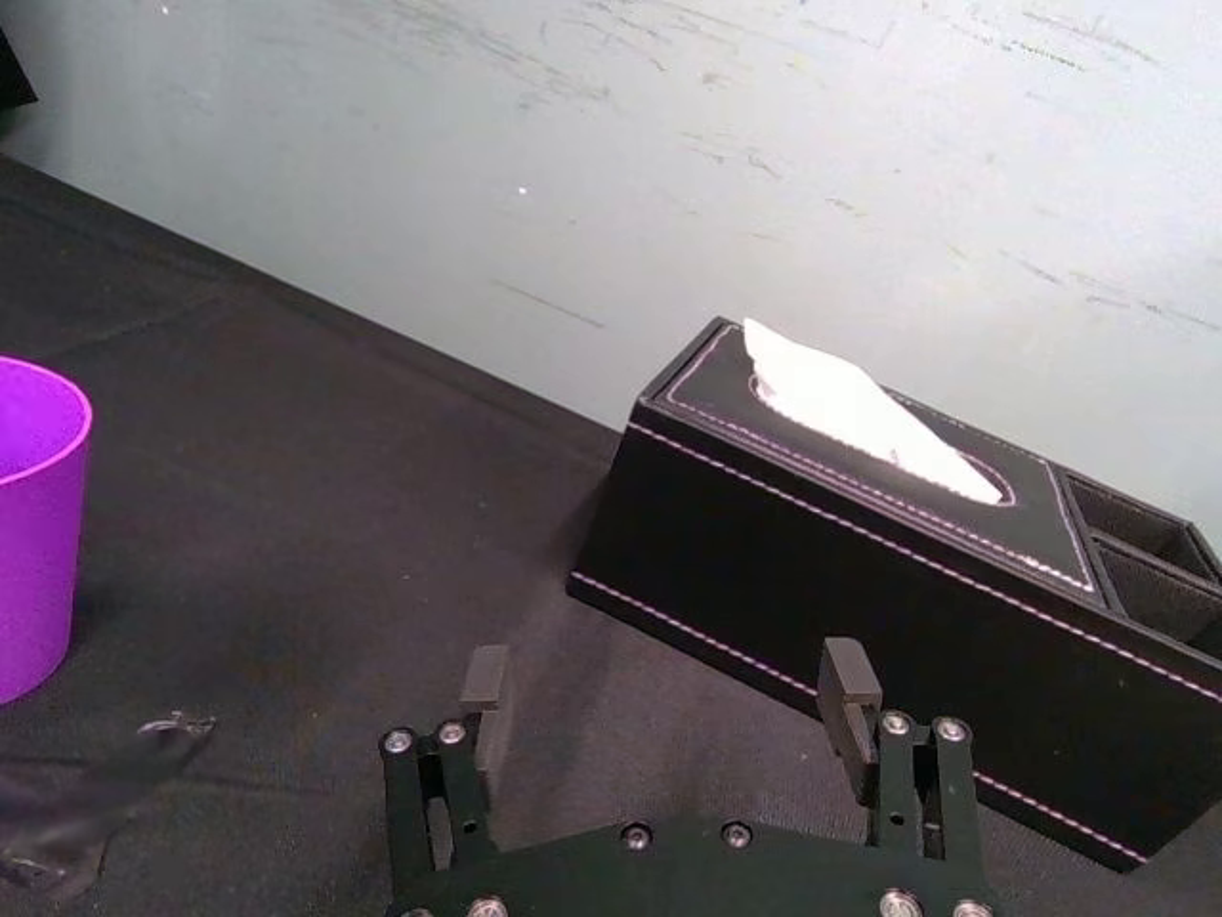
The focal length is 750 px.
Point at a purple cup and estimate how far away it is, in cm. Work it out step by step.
Location: (44, 409)
Edges: (45, 369), (45, 679)
Size in the image = 679 - 369 = 310 px
Physical size: about 8.7 cm
Distance from the camera = focal length * physical size / size in the image = 750 * 8.7 / 310 = 21.0 cm
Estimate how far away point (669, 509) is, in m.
0.280
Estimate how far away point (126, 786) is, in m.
0.197
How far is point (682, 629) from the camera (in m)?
0.300
